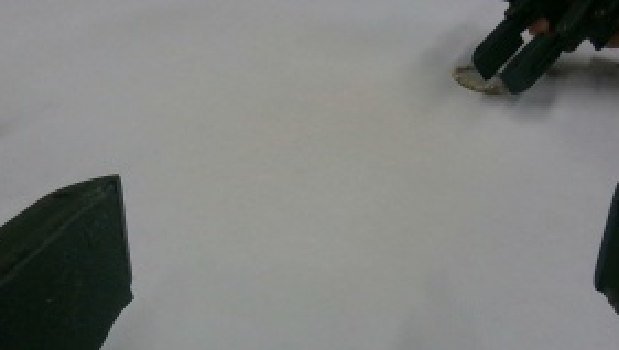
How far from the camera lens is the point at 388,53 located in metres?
0.391

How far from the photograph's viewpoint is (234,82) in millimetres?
321

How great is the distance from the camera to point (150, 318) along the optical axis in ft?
0.552

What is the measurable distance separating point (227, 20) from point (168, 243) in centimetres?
26.9

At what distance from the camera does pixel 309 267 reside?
19.5 cm

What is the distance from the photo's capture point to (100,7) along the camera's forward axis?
40.5 centimetres

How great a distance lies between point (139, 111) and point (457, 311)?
20.4cm

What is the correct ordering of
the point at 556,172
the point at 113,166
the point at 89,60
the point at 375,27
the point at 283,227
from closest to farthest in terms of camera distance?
the point at 283,227 → the point at 113,166 → the point at 556,172 → the point at 89,60 → the point at 375,27

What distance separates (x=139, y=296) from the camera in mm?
175

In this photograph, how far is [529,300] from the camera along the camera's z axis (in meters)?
0.192

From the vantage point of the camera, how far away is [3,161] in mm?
229

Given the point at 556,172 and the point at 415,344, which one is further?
the point at 556,172

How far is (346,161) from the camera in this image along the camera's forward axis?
0.259 meters

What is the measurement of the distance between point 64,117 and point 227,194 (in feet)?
0.367

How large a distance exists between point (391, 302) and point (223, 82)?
7.72 inches

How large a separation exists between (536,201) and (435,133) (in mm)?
73

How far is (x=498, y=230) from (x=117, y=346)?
0.171 metres

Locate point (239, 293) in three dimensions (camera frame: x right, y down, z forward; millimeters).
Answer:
(-27, 45, 180)

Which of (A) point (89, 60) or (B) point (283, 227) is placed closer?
(B) point (283, 227)

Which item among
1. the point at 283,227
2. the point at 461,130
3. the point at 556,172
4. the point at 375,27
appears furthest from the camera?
the point at 375,27

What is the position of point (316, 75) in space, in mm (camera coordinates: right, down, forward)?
(5, -71, 343)

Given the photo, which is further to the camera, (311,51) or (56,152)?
(311,51)

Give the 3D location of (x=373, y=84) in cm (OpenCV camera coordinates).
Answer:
(4.5, -6.4, 34.0)
